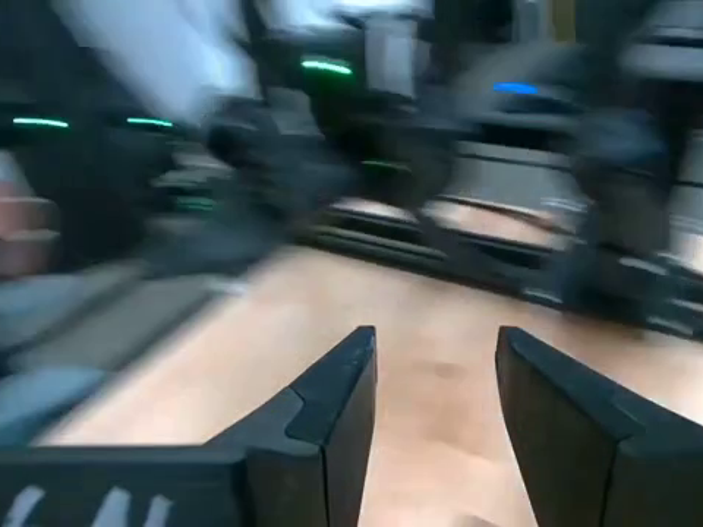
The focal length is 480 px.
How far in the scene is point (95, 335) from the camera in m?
0.493

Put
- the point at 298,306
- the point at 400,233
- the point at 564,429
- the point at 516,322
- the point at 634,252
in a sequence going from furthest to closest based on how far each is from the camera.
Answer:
the point at 400,233
the point at 298,306
the point at 516,322
the point at 634,252
the point at 564,429

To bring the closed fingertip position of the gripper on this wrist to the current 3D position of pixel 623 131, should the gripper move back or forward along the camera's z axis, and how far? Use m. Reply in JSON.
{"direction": "forward", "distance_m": 0.212}

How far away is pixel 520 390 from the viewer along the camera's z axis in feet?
0.281

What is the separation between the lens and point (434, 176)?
34.9cm

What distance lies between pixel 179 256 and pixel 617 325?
1.177ft

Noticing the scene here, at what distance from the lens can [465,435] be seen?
0.333 m

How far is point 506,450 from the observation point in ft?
1.041

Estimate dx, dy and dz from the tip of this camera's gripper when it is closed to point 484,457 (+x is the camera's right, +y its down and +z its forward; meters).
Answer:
(0.070, 0.114, 0.208)

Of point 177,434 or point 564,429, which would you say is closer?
point 564,429

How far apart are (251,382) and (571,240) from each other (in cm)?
31.4

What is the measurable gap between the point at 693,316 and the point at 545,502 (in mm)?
385

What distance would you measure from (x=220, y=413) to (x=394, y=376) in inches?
5.56

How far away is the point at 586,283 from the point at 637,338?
0.063m

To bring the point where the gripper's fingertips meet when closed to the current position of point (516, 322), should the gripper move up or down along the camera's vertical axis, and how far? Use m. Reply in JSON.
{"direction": "down", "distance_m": 0.036}

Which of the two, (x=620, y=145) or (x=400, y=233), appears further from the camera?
(x=400, y=233)

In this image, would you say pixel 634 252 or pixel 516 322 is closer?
pixel 634 252

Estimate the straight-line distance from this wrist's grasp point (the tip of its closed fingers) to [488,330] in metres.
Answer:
0.329

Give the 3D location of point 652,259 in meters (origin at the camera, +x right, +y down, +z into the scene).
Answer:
(0.250, -0.003, 0.369)

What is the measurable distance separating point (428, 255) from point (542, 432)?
0.433m

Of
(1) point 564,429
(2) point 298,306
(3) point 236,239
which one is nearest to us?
(1) point 564,429

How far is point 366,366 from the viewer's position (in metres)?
0.086

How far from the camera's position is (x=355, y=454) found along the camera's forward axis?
80mm

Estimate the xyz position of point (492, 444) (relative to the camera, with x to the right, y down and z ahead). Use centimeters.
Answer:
(10.0, 12.7, 32.3)

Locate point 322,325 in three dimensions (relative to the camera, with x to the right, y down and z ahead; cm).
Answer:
(-2.6, 5.9, 45.6)

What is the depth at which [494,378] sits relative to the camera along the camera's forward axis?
37.1 cm

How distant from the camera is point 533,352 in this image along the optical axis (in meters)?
0.086
